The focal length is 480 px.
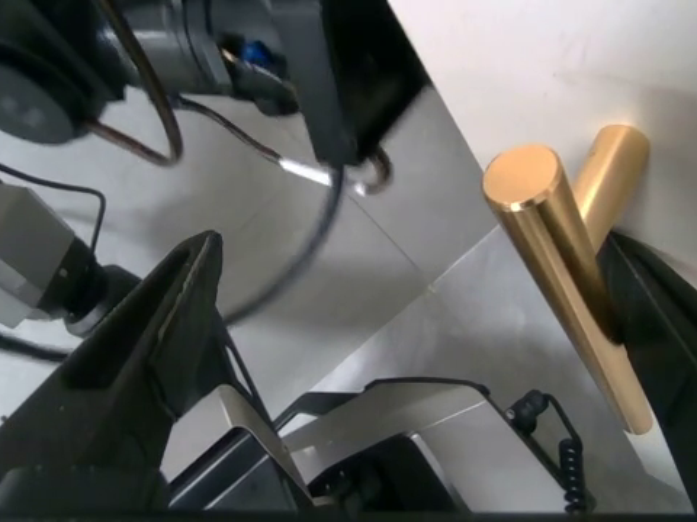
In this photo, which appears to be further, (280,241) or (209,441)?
(280,241)

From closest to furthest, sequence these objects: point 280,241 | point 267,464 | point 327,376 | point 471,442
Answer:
point 267,464 → point 471,442 → point 280,241 → point 327,376

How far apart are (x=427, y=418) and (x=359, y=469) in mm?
104

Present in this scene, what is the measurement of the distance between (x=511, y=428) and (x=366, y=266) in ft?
1.337

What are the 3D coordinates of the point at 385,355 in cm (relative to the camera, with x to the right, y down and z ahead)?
(7.4, 18.8, 94.1)

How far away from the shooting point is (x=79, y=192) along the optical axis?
0.601 m

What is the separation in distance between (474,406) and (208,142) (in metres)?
0.454

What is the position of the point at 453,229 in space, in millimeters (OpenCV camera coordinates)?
(191, -57, 857)

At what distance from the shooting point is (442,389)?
56.5 centimetres

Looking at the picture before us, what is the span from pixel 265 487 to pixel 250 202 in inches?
15.90

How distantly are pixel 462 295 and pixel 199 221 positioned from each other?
49.2 centimetres

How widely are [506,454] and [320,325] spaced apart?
470 mm

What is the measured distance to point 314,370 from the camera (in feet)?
3.231

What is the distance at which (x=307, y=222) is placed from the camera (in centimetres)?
73.9

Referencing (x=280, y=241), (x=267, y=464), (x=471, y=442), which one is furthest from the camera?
(x=280, y=241)

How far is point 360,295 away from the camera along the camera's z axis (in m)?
0.881

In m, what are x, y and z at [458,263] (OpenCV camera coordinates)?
(0.213, 0.004, 0.918)

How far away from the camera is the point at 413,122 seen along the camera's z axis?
0.688m

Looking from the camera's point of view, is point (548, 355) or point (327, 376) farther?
point (327, 376)

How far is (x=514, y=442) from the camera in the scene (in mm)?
489

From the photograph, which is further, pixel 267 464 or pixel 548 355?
pixel 548 355

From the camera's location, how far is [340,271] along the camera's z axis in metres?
0.825

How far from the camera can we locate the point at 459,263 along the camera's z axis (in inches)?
36.23
